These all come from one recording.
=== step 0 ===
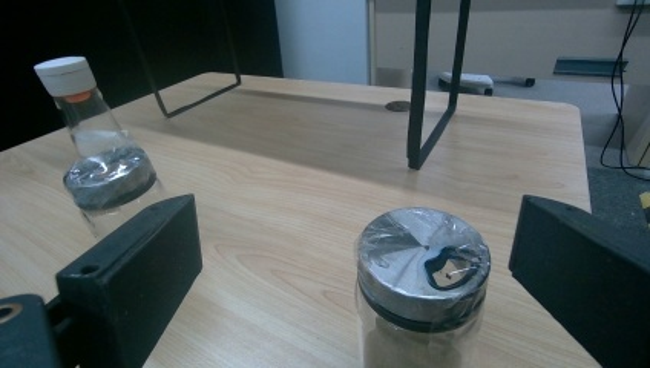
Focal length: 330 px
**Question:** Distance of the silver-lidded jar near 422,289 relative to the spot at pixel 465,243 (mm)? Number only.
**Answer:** 29

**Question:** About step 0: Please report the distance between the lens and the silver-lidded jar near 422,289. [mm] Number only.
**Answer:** 120

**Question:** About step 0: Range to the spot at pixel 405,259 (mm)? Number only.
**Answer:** 129

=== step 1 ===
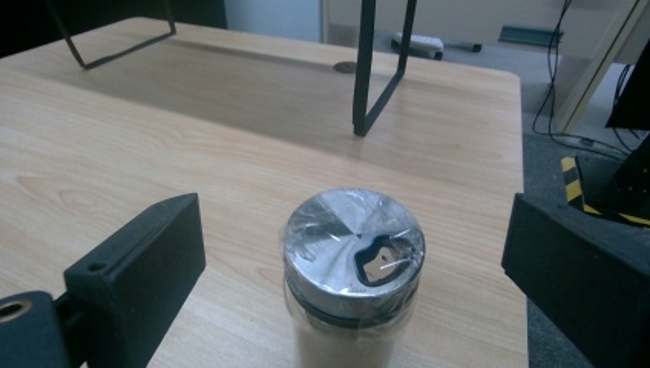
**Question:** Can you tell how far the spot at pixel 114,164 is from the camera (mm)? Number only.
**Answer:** 390

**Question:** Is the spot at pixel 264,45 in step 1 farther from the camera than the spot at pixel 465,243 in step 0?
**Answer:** Yes.

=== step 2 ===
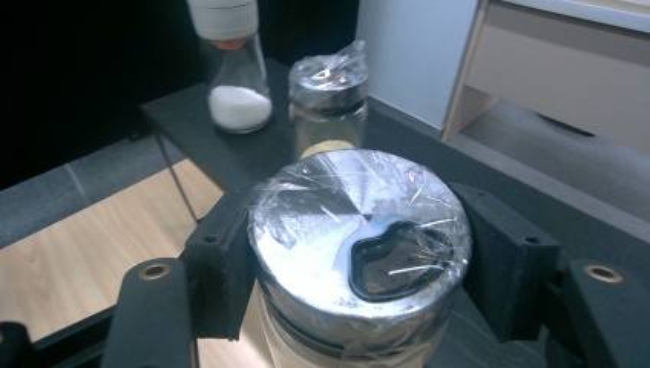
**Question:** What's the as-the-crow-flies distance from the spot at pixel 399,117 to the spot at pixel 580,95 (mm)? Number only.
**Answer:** 880

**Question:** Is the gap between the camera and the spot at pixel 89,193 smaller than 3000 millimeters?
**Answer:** Yes.

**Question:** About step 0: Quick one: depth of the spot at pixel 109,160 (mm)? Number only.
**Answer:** 215

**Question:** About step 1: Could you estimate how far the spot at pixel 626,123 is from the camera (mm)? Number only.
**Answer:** 1131

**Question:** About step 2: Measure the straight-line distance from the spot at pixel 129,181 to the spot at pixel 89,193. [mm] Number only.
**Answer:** 169

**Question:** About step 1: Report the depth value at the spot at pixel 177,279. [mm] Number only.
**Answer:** 79

